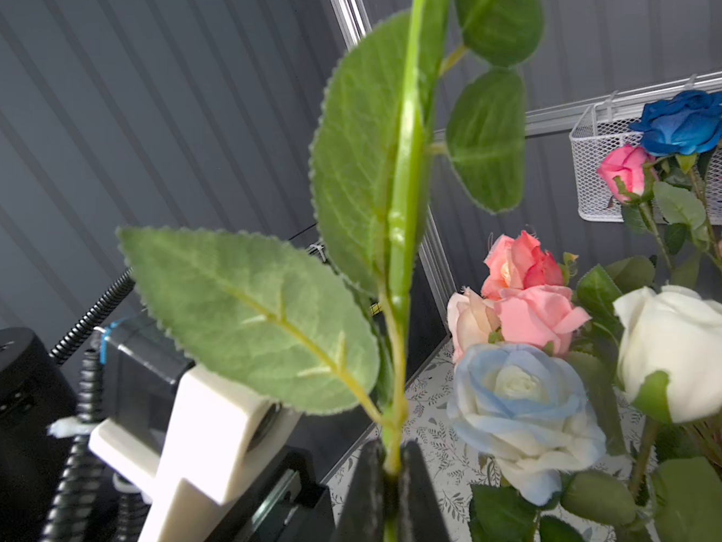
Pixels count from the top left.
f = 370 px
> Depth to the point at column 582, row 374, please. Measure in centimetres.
19.3cm
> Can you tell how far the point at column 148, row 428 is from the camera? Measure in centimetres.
9.8cm
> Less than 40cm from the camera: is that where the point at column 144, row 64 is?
Nope
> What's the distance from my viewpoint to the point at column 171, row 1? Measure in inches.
22.0in
